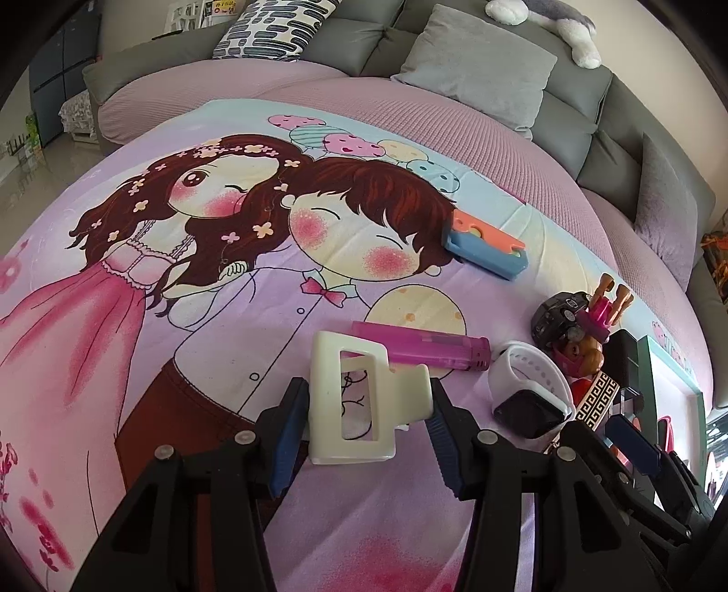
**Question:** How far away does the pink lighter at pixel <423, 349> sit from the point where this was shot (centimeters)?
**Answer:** Around 14.1 cm.

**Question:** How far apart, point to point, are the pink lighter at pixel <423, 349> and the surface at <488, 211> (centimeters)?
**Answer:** It comes to 17.7 cm.

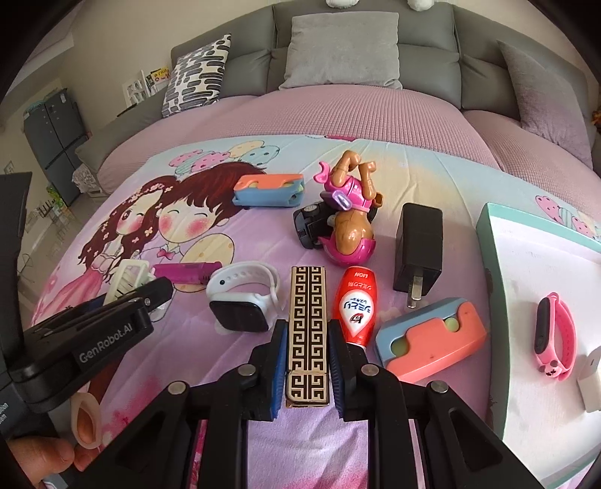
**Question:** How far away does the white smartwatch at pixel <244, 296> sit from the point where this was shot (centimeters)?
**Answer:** Around 13.2 cm.

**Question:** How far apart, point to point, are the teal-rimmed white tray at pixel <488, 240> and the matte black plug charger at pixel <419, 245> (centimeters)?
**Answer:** It comes to 7.3 cm.

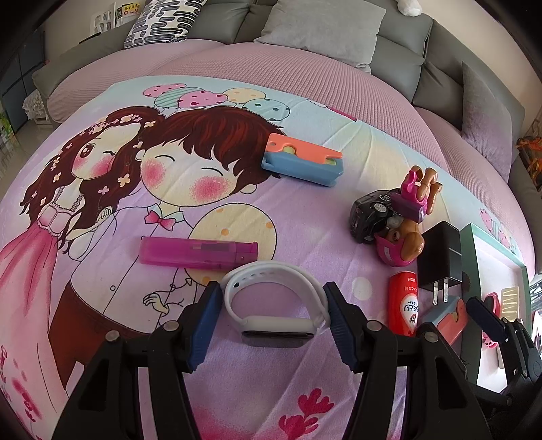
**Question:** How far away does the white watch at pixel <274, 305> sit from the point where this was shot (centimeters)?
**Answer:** Around 12.3 cm.

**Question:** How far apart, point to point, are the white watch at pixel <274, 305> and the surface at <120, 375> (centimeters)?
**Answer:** It comes to 9.6 cm.

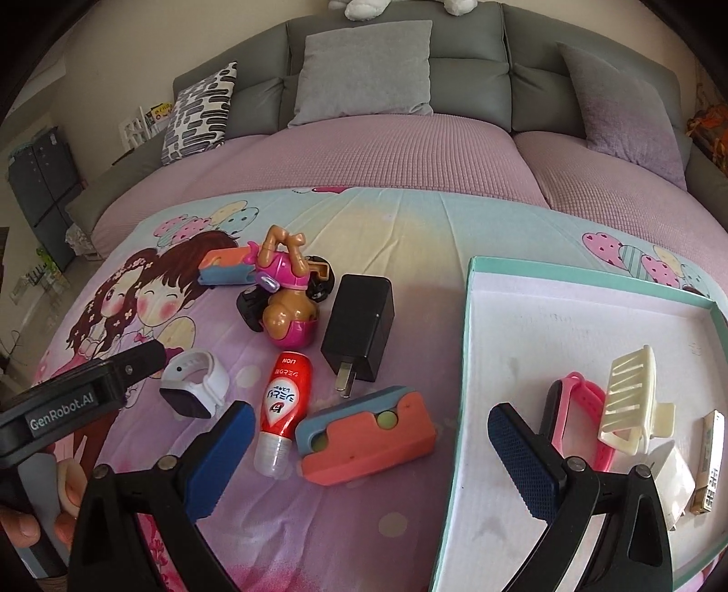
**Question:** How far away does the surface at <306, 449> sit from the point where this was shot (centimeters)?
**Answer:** Around 13.0 cm.

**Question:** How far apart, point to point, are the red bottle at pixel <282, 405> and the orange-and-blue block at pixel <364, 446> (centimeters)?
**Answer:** It comes to 5.3 cm.

